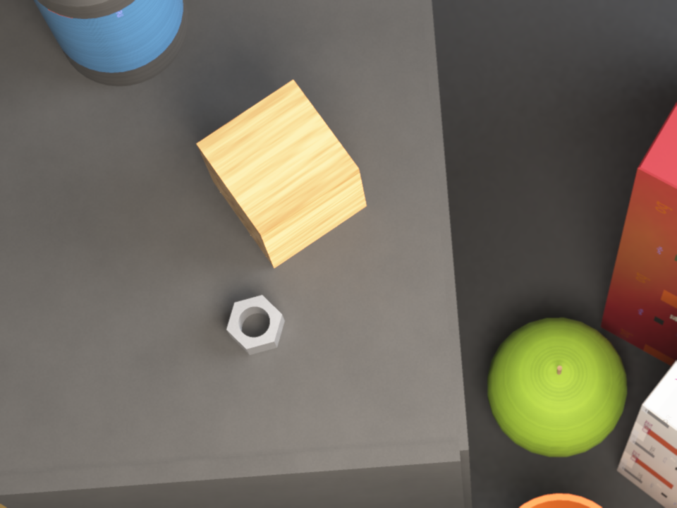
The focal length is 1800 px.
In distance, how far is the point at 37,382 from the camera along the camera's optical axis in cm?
70.8

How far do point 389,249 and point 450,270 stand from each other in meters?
0.026

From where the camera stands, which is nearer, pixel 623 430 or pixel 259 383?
pixel 259 383

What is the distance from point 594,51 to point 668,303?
21.9 cm

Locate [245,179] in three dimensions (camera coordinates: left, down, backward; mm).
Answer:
(35, -28, -679)

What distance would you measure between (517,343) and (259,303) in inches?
11.85

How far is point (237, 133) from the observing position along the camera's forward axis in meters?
0.684

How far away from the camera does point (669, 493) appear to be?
0.960m

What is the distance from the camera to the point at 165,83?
74.1 cm

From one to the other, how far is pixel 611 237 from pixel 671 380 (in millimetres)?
217

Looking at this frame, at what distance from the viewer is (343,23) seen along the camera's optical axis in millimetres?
742

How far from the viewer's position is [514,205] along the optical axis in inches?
41.59

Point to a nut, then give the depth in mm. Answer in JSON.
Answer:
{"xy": [251, 309], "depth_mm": 703}

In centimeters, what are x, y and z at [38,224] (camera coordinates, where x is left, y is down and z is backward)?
(12.1, -1.2, -72.8)

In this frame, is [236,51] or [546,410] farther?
[546,410]

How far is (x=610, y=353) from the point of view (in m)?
0.969

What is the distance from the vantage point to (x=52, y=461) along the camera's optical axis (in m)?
0.699

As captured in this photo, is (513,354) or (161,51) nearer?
(161,51)
